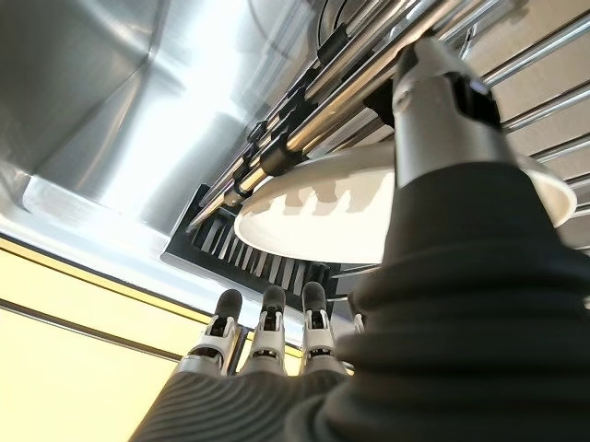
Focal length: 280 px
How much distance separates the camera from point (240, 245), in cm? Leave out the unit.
30.7

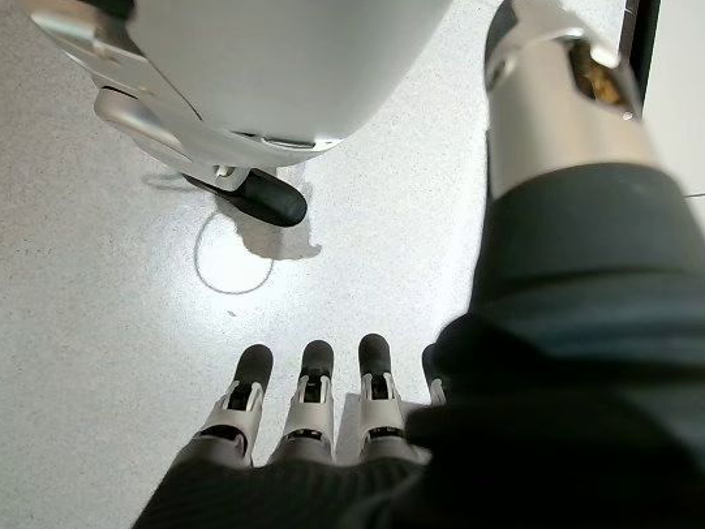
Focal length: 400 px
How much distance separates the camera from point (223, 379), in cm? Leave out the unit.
56.1

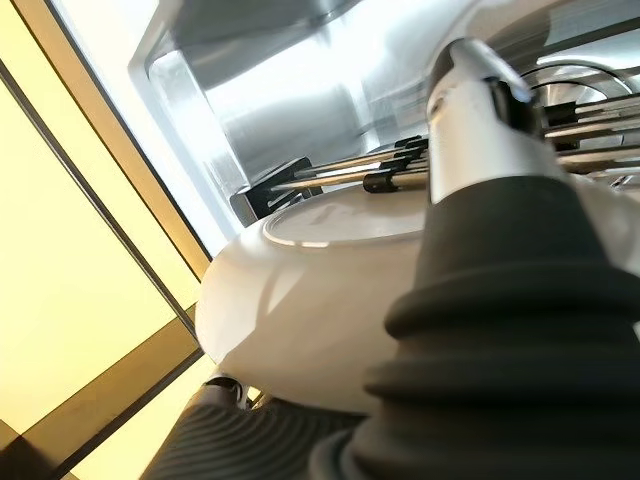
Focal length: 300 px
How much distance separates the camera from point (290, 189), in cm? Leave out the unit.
27.9

